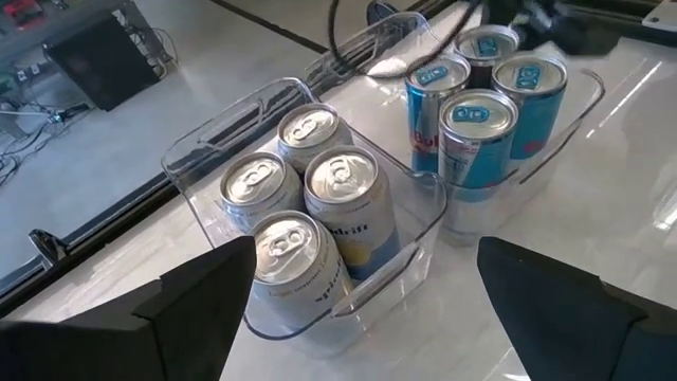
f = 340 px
What is the distance between the camera and the blue can seen at x=438, y=79? No need to be exact.

27 centimetres

how much further does the gripper need to advance to be level with the silver can seen at x=261, y=186
No need to be exact.

16 centimetres

Does the hand have to go higher or lower in its camera image to point at the blue can seen at x=438, y=79?

Up

What's the sideways correction so the jaws line up with the blue can seen at x=438, y=79? No need to be exact.

Right by 7 centimetres

